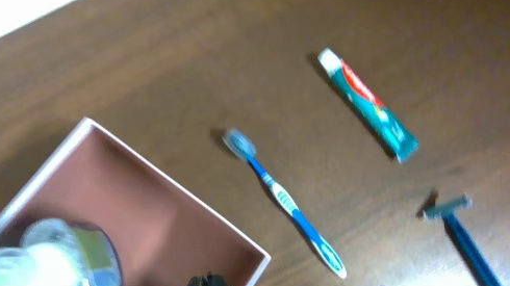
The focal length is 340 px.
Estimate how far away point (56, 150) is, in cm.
37.9
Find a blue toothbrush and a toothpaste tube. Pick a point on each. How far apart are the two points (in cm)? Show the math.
Blue toothbrush: pixel (236, 141), depth ≈ 35.8 cm
Toothpaste tube: pixel (399, 137), depth ≈ 36.6 cm
Offset across the image ≈ 17.8 cm
Depth offset = 36.6 - 35.8 = 0.8 cm
Distance = √(offset across the image² + depth offset²) = √(17.8² + 0.8²) = 17.8 cm
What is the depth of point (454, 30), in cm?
40.8
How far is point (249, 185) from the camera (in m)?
0.368
